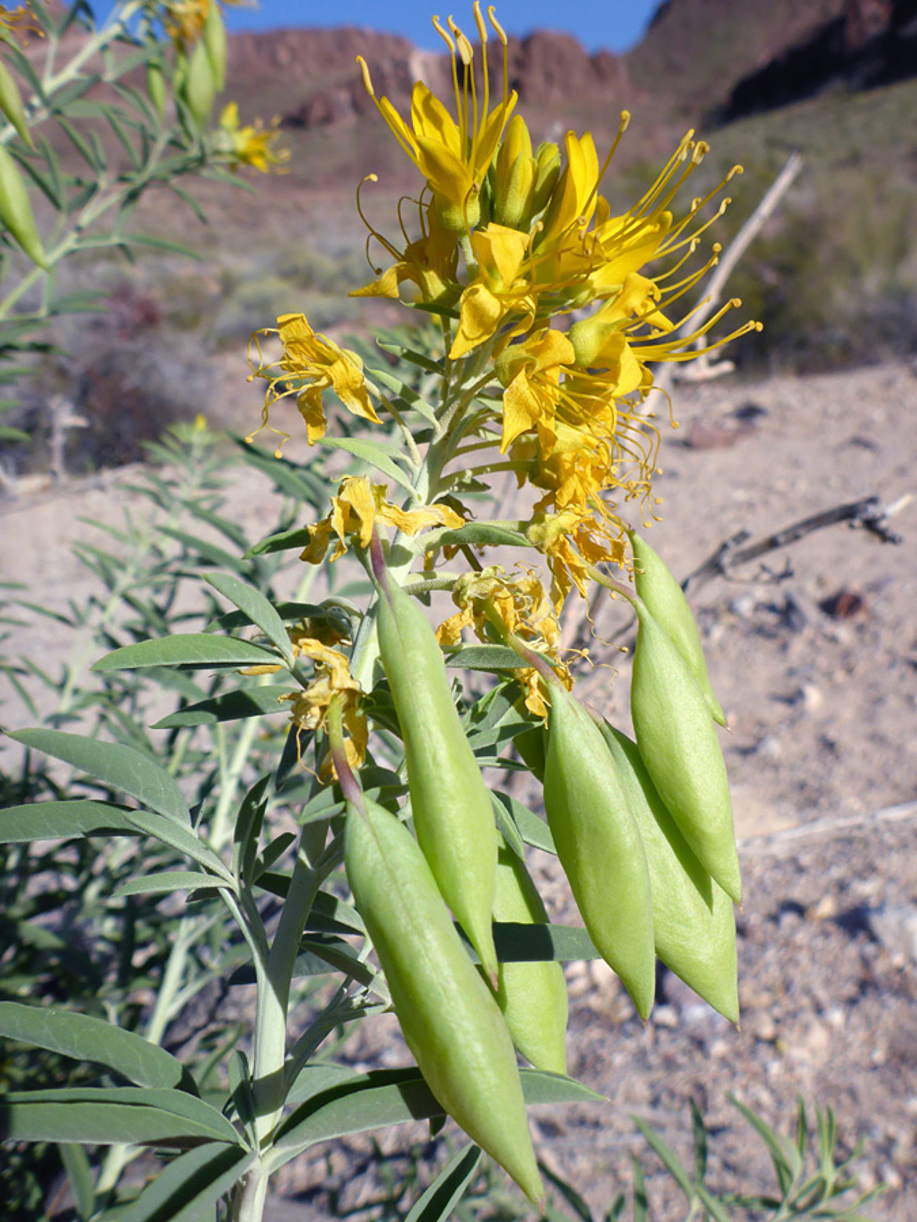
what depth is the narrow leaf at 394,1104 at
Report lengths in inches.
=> Around 4.2 inches
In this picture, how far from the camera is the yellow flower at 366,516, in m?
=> Around 0.111 metres
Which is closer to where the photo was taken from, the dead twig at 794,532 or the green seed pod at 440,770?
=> The green seed pod
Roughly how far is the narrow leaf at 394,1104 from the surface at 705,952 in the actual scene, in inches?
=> Around 1.5 inches
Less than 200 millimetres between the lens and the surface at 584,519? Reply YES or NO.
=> YES
